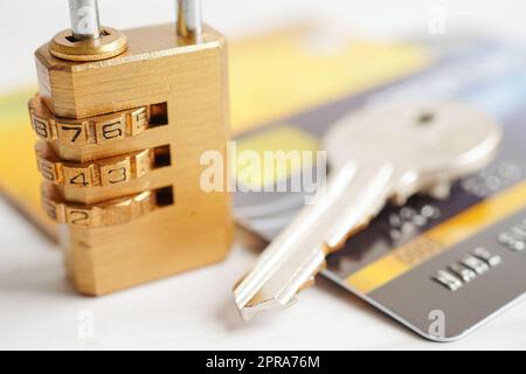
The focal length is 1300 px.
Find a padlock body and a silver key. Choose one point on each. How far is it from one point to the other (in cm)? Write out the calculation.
Padlock body: pixel (170, 130), depth ~ 16.2 cm
Silver key: pixel (367, 187), depth ~ 17.7 cm
Gap in the image plane ~ 2.7 cm
Depth gap = 17.7 - 16.2 = 1.5 cm
Straight-line distance = sqrt(gap in the image plane**2 + depth gap**2) = sqrt(2.7**2 + 1.5**2) = 3.1 cm
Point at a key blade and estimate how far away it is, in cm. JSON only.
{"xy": [311, 240], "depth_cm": 16.7}
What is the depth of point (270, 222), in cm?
17.9
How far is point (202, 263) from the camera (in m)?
0.174
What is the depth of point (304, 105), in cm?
21.5
